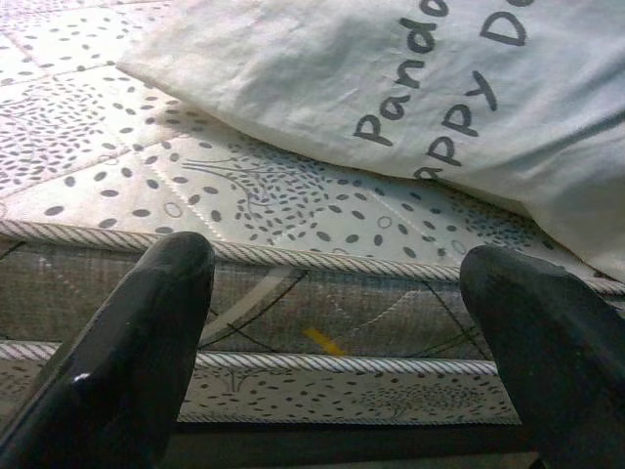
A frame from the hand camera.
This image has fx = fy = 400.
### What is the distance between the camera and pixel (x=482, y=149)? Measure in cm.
Around 22.5 centimetres

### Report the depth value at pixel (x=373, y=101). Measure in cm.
Around 23.6 centimetres

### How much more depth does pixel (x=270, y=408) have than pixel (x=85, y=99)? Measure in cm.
Around 4.6 centimetres

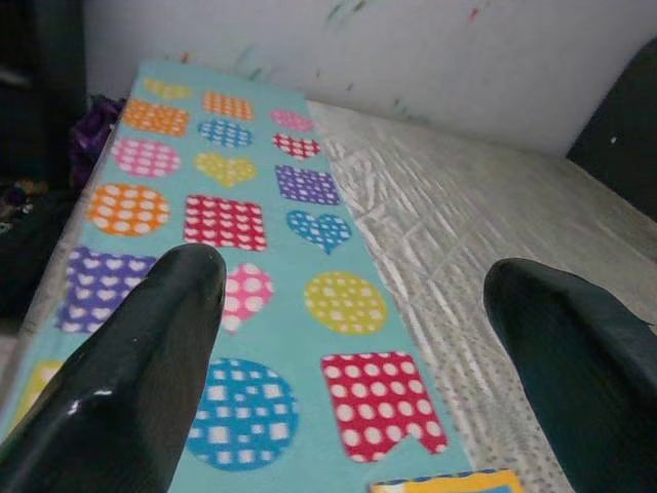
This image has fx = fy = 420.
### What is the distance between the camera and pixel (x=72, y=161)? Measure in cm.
Around 104.6 centimetres

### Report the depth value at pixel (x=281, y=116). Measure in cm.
Around 113.3 centimetres

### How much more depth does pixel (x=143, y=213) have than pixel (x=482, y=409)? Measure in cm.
Around 9.8 centimetres

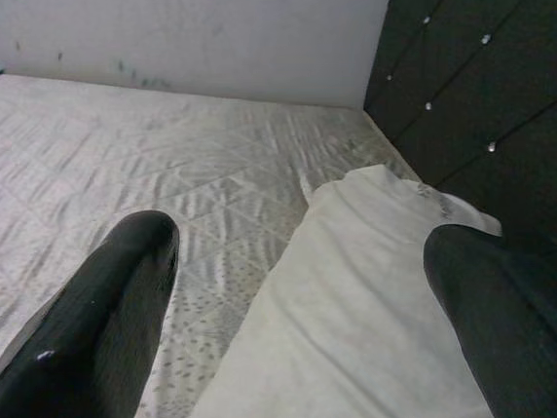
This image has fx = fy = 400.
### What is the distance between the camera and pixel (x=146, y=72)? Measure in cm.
Around 130.9 centimetres

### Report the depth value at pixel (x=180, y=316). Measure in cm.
Around 56.1 centimetres

